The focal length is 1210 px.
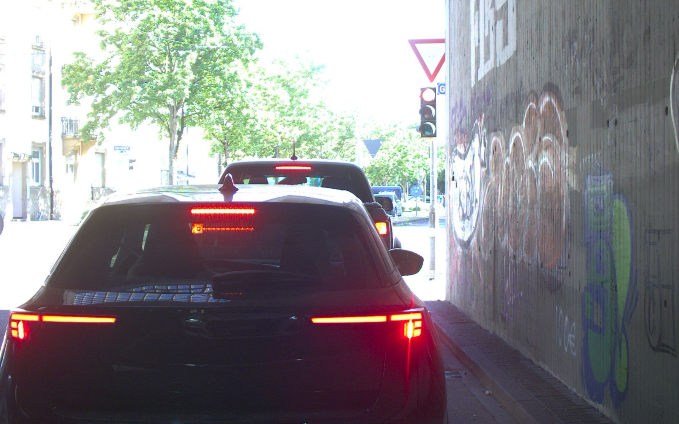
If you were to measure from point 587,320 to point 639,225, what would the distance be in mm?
1589

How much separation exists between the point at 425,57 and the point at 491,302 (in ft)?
24.3

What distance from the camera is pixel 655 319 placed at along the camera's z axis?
6.65 meters

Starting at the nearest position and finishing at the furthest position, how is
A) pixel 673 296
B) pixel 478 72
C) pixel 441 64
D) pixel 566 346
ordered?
pixel 673 296
pixel 566 346
pixel 478 72
pixel 441 64

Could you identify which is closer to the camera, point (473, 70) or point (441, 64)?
point (473, 70)

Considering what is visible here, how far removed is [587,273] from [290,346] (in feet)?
14.4

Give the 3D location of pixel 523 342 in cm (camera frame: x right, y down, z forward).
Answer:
(167, 120, 1086)

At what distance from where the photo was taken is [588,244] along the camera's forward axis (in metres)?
8.29

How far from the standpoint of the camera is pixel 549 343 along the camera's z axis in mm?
9764

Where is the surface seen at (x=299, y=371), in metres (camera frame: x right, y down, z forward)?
(-0.13, 0.58, 4.28)

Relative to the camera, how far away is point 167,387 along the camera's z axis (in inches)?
170

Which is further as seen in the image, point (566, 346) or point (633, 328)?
point (566, 346)

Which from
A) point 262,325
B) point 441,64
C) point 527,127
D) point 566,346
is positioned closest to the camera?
point 262,325

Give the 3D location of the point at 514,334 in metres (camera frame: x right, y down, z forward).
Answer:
(1.66, 1.18, 11.35)

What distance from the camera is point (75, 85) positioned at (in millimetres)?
61762

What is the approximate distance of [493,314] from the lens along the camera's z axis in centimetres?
1261

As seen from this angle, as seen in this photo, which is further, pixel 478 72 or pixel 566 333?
pixel 478 72

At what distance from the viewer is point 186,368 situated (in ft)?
14.0

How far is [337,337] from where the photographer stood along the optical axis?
4.41 m

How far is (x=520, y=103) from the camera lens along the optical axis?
11011 mm

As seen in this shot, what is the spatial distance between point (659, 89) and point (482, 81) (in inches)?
275

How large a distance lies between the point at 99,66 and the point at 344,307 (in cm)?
5328

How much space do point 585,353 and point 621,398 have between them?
1.02m
